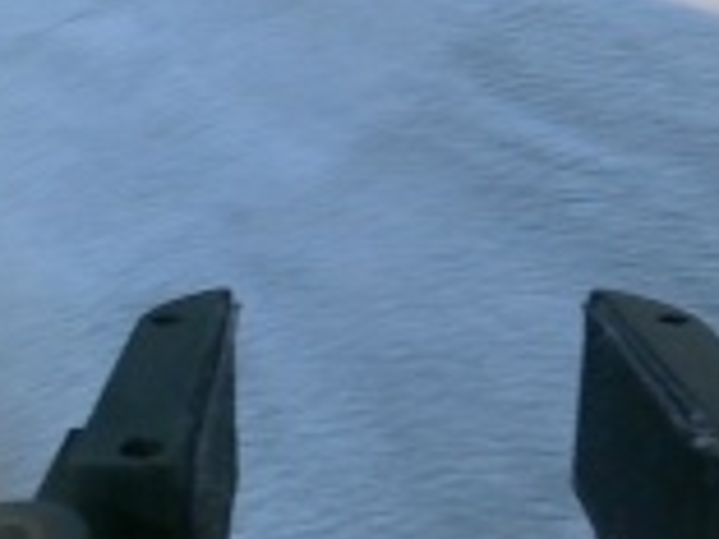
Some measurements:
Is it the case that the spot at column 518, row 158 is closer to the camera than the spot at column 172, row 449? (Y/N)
N
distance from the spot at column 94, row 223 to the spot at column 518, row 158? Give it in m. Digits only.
0.122
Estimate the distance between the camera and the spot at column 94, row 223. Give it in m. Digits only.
0.291
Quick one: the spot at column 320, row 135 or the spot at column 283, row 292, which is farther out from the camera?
spot at column 320, row 135
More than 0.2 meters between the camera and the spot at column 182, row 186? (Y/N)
Y
